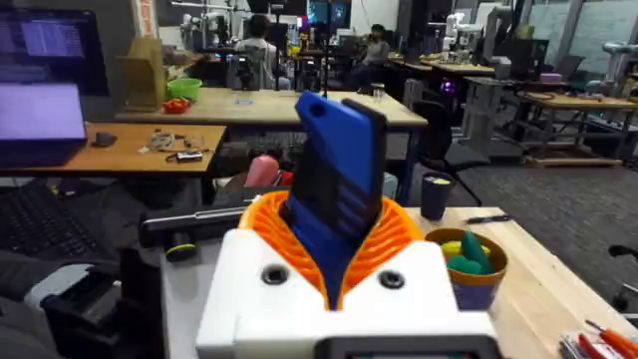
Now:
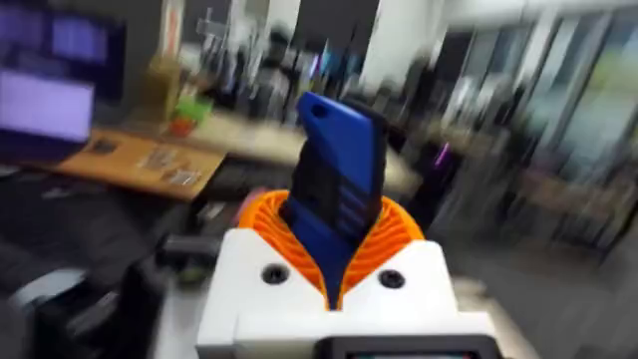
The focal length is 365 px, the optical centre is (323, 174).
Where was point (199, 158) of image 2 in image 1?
[200, 134]
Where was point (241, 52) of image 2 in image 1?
[222, 17]
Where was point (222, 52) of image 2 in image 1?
[203, 21]
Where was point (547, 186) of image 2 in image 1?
[558, 100]
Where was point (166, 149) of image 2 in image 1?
[166, 131]
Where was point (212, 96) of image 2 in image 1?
[202, 66]
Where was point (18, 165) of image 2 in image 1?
[29, 173]
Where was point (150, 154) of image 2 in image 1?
[150, 139]
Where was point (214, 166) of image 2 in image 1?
[217, 140]
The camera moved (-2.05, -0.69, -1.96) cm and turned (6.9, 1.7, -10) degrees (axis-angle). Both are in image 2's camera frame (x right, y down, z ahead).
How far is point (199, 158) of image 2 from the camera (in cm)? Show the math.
Match in image 1: (200, 134)
Lens distortion: small
With the camera's turn undone = (200, 134) rotated by (-6.9, -1.7, 10) degrees = (194, 156)
Shift in x = 194 - 199 = -5 px, too small to triangulate
Depth by eye ≈ 182.2 cm
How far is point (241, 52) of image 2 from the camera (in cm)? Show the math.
Match in image 1: (222, 17)
Lens distortion: small
With the camera's turn undone = (222, 17) rotated by (-6.9, -1.7, 10) degrees = (239, 50)
Shift in x = 239 - 241 = -2 px, too small to triangulate
Depth by eye ≈ 418.0 cm
